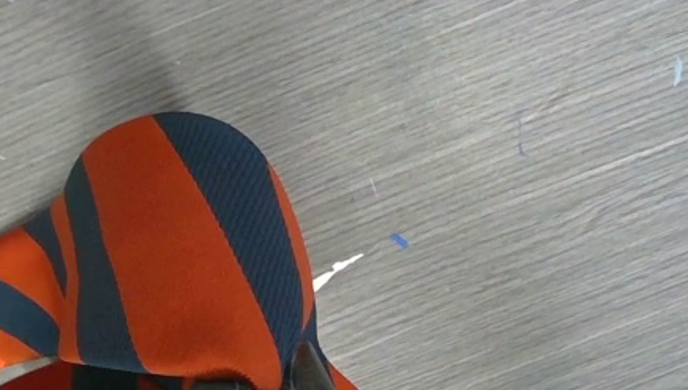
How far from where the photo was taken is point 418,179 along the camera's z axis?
25.5 centimetres

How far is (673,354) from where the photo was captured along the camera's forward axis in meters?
0.293

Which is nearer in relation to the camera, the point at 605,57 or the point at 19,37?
the point at 19,37

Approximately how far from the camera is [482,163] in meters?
0.257

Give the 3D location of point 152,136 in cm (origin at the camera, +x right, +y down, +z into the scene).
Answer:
(-4.7, -1.4, 16.6)

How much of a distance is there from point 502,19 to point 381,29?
0.137ft

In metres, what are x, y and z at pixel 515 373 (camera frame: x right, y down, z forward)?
(0.071, 0.075, 0.285)

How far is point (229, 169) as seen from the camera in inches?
5.94

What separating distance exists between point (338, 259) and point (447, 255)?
0.042 metres

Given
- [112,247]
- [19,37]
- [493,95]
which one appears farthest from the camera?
[493,95]

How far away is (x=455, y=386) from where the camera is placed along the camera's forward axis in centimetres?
28.2

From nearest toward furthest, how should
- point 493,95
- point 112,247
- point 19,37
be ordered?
point 112,247 < point 19,37 < point 493,95

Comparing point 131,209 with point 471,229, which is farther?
point 471,229

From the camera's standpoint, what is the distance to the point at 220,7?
0.229 meters

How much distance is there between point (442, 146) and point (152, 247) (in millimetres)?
138

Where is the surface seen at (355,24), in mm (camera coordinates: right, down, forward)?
(3, -56, 237)

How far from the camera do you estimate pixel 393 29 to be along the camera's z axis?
239mm

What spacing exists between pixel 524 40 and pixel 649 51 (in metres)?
0.046

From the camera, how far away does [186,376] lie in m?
0.118

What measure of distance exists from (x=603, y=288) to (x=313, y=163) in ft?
0.420

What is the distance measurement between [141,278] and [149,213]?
0.017 metres

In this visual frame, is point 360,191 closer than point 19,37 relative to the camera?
No

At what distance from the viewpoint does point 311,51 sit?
237 millimetres
